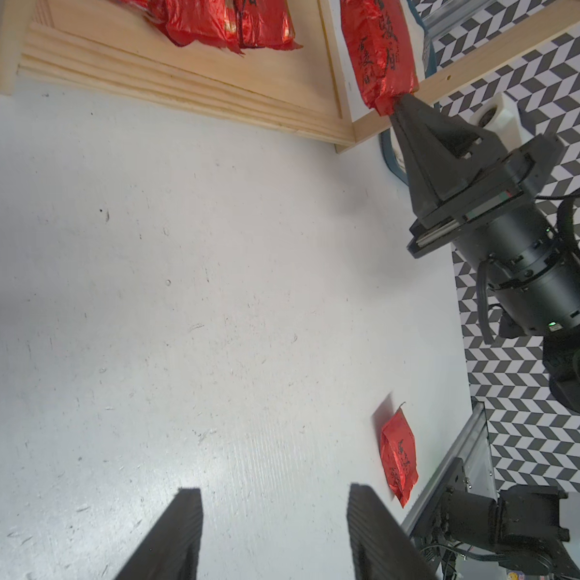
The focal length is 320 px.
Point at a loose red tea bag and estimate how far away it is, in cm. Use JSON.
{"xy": [398, 455], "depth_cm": 36.5}
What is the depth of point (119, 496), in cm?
17.3
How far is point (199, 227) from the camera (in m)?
0.23
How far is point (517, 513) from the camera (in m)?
0.39
